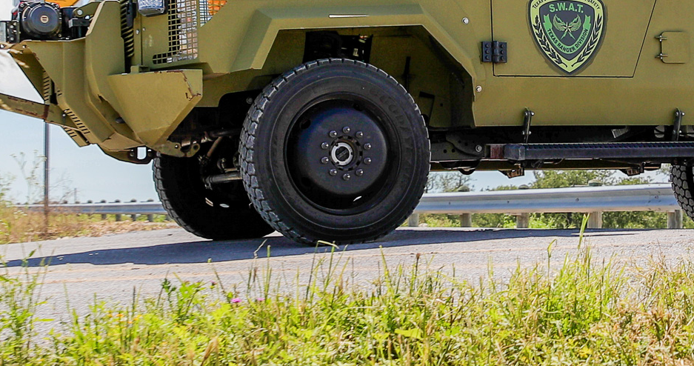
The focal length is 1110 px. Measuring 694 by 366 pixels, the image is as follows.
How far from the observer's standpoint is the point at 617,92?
681 cm

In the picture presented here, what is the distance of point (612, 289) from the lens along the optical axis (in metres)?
3.60

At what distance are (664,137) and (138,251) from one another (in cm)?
343

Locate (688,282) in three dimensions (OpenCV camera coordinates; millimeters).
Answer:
(1213, 355, 3887)

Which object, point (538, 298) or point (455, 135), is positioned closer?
point (538, 298)

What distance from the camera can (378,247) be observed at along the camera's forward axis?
580 cm

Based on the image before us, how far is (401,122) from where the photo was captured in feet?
20.3

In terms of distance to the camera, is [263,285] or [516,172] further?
[516,172]

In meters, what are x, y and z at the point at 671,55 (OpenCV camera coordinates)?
(2.07, -0.81, 6.90)

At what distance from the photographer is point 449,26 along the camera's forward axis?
6387 mm

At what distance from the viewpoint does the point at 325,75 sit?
6.02 metres

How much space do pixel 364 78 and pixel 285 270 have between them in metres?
1.74

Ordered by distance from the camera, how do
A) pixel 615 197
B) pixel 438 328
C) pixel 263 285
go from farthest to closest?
1. pixel 615 197
2. pixel 263 285
3. pixel 438 328

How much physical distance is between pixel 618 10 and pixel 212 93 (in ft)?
8.37

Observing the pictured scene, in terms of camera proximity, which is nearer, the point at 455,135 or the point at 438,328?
the point at 438,328

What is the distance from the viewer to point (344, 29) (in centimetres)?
623

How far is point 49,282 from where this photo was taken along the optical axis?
4754 millimetres

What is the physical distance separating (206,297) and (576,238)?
2.82 metres

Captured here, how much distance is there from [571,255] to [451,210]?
771cm

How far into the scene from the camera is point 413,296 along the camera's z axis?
12.0 feet

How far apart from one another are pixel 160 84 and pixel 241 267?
1.48 metres

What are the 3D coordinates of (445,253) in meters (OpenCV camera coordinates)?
(0.48, 0.34, 5.35)

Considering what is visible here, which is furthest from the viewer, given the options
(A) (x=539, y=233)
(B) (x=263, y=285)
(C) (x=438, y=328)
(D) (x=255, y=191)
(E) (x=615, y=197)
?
(E) (x=615, y=197)
